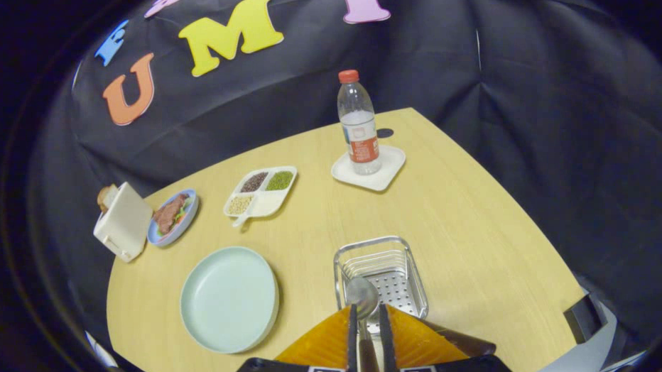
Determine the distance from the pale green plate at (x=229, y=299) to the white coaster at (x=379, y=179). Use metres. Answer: 0.363 m.
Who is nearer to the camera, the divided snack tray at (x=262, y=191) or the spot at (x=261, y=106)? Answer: The divided snack tray at (x=262, y=191).
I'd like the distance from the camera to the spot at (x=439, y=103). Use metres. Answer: 0.811 m.
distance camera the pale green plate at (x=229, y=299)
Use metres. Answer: 0.296 m.
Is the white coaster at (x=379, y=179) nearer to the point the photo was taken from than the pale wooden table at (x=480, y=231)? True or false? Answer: False.
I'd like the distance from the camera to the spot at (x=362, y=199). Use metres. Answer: 0.412 m.
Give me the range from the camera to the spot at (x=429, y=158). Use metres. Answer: 0.452 m.
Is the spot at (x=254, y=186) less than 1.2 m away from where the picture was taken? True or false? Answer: True.
